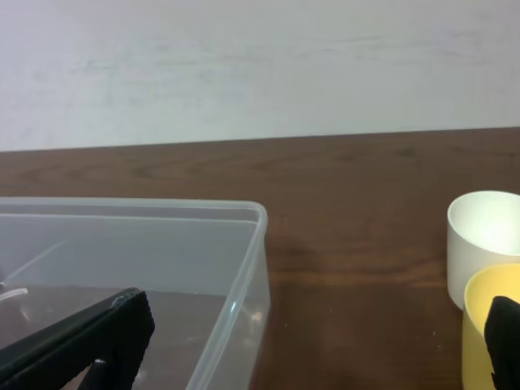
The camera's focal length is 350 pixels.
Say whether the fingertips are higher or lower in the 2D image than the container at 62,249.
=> lower
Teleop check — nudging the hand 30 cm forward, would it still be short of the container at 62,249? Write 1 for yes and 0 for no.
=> 0
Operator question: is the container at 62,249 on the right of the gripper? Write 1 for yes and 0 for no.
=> 0
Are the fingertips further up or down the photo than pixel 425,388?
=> up
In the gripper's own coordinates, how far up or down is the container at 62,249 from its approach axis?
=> 10.9 cm down
